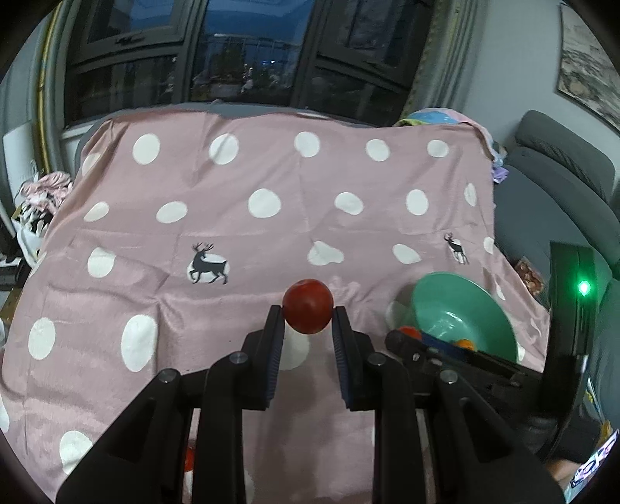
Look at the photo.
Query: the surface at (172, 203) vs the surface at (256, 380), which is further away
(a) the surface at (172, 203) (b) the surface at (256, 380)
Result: a
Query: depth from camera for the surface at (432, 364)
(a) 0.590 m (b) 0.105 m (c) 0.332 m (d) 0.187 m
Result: b
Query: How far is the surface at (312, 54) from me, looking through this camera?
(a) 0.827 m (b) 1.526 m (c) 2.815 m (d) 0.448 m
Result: a
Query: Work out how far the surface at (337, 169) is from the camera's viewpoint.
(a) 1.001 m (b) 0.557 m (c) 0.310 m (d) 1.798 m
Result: b
